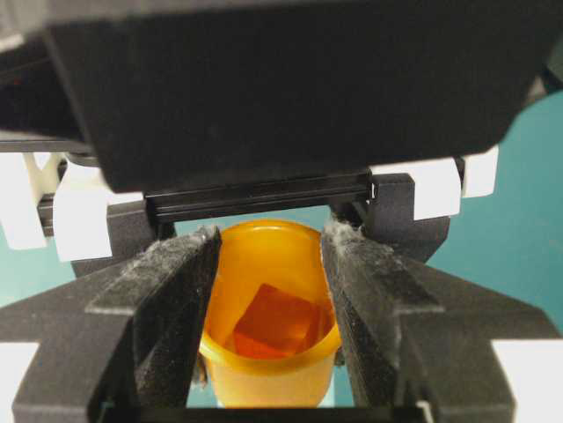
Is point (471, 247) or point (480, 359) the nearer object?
point (480, 359)

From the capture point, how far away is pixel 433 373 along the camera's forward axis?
82 mm

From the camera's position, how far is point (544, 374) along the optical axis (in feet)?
0.26

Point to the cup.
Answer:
(268,374)

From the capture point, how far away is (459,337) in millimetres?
82

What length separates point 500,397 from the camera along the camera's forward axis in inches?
3.05

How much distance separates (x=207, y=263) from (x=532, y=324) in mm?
88

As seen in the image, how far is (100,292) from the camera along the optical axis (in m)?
0.10

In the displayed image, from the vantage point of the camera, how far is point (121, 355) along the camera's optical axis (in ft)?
0.30

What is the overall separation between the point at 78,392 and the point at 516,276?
1.119ft

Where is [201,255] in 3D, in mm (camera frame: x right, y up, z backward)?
(-19, -9, -141)

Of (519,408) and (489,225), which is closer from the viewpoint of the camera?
(519,408)

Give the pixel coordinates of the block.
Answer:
[277, 322]

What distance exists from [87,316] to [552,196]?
1.247ft

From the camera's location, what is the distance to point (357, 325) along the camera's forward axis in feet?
0.41

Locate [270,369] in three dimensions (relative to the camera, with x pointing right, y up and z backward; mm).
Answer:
(-2, -41, -156)

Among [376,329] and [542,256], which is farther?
[542,256]

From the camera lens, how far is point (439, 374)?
81 mm

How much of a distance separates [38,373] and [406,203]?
11.5 cm
